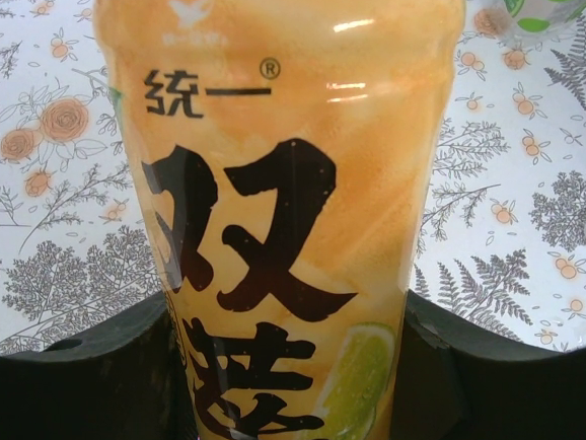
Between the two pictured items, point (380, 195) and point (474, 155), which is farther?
point (474, 155)

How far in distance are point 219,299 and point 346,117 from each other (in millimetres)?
40

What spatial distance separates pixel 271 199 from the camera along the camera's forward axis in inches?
2.54

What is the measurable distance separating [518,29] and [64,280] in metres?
0.403

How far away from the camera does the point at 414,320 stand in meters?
0.091

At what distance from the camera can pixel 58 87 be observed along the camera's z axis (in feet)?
1.070

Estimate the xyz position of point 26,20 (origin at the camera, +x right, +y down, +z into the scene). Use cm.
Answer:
(-23.3, -17.4, 34.1)

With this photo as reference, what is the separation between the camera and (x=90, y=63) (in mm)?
331

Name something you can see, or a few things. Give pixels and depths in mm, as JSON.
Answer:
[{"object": "amber bottle", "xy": [281, 179], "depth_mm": 63}]

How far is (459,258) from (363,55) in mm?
267

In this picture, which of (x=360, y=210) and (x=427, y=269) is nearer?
(x=360, y=210)

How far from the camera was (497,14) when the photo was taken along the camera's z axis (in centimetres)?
34.2

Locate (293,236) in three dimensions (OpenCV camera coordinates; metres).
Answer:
(0.000, 0.003, 0.067)

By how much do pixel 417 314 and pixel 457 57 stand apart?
305 millimetres

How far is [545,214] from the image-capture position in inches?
11.88

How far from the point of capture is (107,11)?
0.196ft

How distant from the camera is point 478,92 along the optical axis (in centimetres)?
32.5

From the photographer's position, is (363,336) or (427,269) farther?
(427,269)
